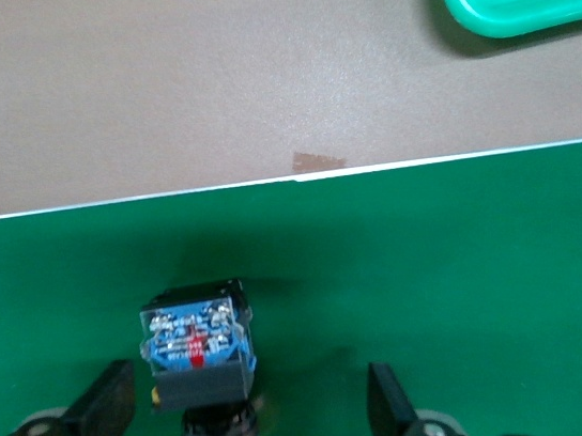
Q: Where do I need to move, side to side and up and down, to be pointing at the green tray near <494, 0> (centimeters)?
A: right 12.4 / up 17.1
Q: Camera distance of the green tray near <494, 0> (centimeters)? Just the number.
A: 21.7
